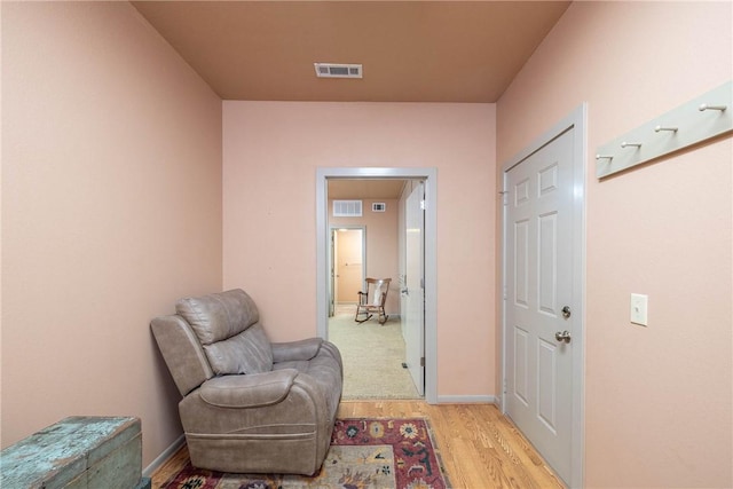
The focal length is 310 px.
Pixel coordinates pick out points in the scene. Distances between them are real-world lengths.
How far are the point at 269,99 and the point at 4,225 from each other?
2.05 m

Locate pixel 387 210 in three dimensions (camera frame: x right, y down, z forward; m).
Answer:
(0.47, -0.76, 6.89)

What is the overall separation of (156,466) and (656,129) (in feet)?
9.83

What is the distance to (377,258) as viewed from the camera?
689 cm

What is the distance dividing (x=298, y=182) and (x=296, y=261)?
70cm

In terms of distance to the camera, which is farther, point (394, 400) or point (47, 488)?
point (394, 400)

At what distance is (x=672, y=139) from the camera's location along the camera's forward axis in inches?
43.0

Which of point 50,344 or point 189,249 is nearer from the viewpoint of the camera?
point 50,344

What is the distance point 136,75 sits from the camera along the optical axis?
1.74 metres

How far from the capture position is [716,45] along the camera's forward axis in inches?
38.5

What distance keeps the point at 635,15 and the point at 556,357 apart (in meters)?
1.72

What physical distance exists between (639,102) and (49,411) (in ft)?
8.90

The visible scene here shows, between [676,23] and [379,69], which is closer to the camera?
[676,23]

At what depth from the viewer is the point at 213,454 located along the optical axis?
1756 mm

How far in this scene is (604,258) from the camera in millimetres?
1453

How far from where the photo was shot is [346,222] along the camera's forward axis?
690 cm

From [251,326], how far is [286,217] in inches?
38.2

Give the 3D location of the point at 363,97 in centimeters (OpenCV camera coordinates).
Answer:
(-2, -127, 268)

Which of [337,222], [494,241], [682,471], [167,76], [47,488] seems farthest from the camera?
[337,222]

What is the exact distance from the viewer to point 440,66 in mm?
2227

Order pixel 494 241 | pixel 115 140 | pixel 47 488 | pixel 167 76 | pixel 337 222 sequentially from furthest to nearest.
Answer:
pixel 337 222 → pixel 494 241 → pixel 167 76 → pixel 115 140 → pixel 47 488

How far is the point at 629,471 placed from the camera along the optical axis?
131 centimetres

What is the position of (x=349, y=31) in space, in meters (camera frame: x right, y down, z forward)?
(-0.10, -1.29, 1.87)
